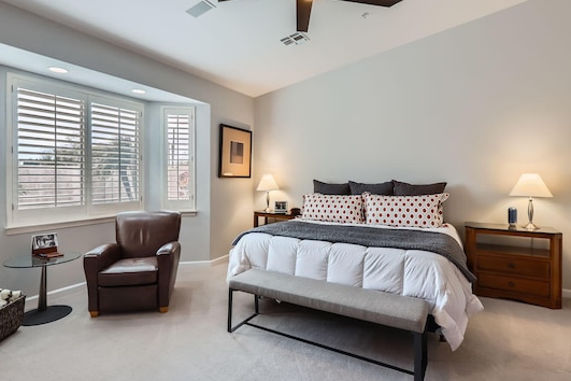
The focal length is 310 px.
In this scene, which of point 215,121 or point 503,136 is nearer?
point 503,136

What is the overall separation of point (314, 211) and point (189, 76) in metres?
2.39

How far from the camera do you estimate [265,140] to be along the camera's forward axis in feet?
17.0

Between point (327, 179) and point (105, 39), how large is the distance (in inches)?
127

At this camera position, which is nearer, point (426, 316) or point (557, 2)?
point (426, 316)

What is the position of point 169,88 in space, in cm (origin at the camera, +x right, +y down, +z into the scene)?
(-142, -124, 371)

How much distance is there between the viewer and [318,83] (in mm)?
4724

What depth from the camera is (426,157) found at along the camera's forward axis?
4.04m

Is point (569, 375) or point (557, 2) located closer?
point (569, 375)

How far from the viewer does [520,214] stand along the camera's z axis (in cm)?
359

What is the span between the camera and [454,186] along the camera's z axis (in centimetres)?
390

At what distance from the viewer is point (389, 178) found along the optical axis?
4262 millimetres

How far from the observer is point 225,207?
15.3 feet

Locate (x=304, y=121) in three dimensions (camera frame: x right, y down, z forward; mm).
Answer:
(298, -1096, 4854)

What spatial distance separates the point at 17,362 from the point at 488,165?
15.6 feet

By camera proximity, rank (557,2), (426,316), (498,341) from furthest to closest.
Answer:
(557,2)
(498,341)
(426,316)

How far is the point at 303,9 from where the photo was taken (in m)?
2.30

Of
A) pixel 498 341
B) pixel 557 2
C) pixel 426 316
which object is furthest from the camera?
pixel 557 2

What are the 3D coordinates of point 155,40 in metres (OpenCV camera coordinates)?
(-1.34, -1.55, 3.12)

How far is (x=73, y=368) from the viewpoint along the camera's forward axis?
208cm

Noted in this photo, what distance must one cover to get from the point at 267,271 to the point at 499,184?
9.57 ft

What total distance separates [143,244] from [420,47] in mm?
4178

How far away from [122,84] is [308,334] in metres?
3.20
